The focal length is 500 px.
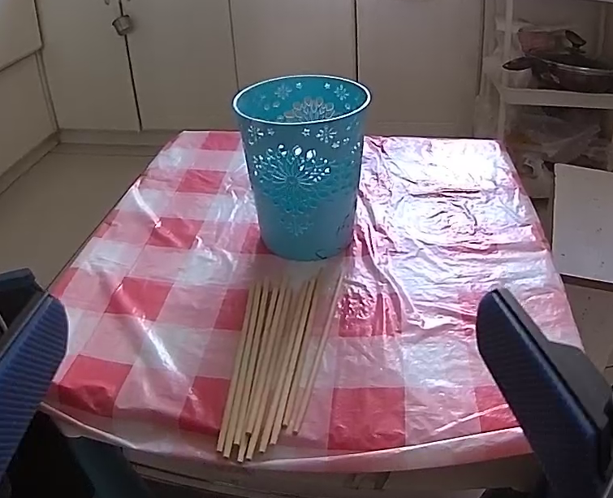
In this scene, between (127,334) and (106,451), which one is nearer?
(127,334)

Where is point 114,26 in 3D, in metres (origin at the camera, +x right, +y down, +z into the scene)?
(-0.606, -0.687, 1.379)

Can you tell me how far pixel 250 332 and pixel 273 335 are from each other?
22mm

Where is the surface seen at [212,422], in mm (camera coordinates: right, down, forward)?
(-67, 132, 355)

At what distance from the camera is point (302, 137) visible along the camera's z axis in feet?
1.38

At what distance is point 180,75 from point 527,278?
4.354ft

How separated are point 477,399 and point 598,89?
1.05m

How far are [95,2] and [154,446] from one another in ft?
4.85

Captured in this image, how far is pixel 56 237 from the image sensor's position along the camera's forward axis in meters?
1.28

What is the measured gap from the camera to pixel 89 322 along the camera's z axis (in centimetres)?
43.8

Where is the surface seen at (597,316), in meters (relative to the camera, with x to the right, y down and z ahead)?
(0.479, 0.131, 0.725)

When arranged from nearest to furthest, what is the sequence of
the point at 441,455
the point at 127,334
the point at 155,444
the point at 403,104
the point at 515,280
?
1. the point at 441,455
2. the point at 155,444
3. the point at 127,334
4. the point at 515,280
5. the point at 403,104

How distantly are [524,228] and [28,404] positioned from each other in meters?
0.54

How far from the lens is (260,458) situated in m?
0.33

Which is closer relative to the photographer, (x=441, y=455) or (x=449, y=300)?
(x=441, y=455)

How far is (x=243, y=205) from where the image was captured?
602 millimetres

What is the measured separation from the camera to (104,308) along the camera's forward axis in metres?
0.46

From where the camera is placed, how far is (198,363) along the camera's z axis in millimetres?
405

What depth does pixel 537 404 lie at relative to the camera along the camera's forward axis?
9.0 centimetres

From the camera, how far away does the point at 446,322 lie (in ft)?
1.42

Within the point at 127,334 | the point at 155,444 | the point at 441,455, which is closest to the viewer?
the point at 441,455

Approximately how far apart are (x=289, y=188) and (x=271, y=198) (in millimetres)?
26
